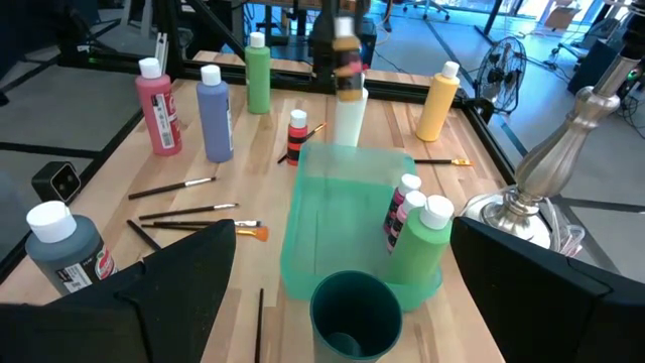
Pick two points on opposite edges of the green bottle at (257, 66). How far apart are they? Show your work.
Actual size ≈ 16.3 cm
Edge pixels: (257, 32), (257, 113)
Size in pixels = 113 − 32 = 81 px
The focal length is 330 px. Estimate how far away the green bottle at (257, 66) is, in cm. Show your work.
Distance = focal length × actual size / size in pixels = 330 × 16.3 / 81 = 66.4 cm
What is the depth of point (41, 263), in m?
0.26
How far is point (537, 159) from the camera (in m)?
0.41
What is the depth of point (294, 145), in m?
0.57
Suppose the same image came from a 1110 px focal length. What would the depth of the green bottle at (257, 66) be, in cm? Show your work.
Distance = focal length × actual size / size in pixels = 1110 × 16.3 / 81 = 223.4 cm
